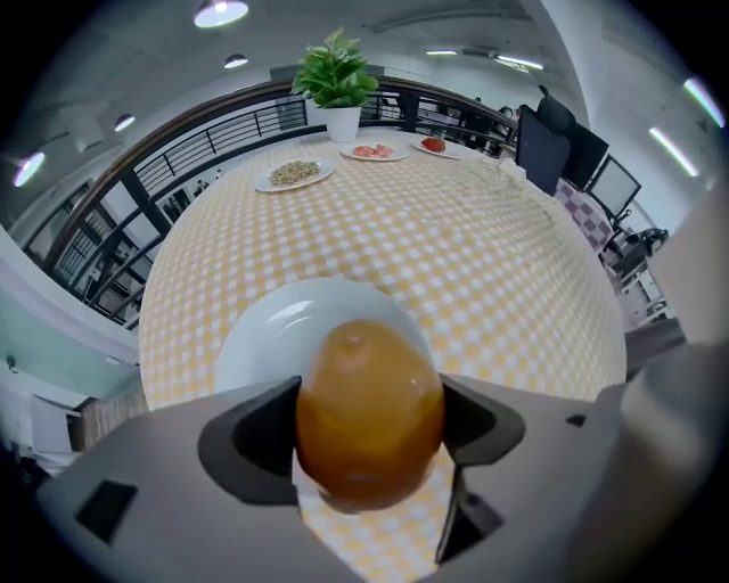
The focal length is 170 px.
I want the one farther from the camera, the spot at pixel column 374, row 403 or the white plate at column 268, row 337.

The white plate at column 268, row 337.

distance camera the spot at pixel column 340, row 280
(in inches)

Close to 5.7in.

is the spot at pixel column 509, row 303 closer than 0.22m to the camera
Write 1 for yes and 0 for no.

1

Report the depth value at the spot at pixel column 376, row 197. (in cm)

About 23.3cm.

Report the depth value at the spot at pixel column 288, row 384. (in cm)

I'd say 7.8cm.

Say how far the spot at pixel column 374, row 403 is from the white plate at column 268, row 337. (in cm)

Roughly 10.5cm.

